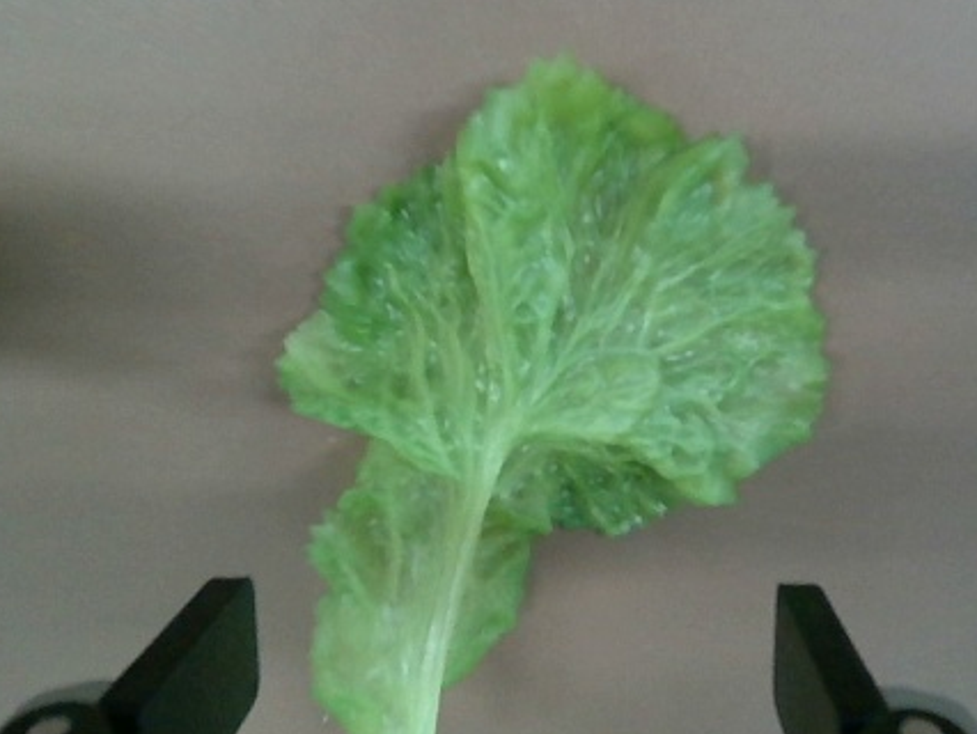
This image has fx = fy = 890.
Q1. To get the tool pointing straight at the stem near [416, 691], which way do I go and by how much in centimetres?
A1. 2.6 to the left, 3.5 down

Q2. Compute the distance along the gripper's forward axis from the finger tips to the stem near [416, 691]. (in centimetres)
A2. 2.9

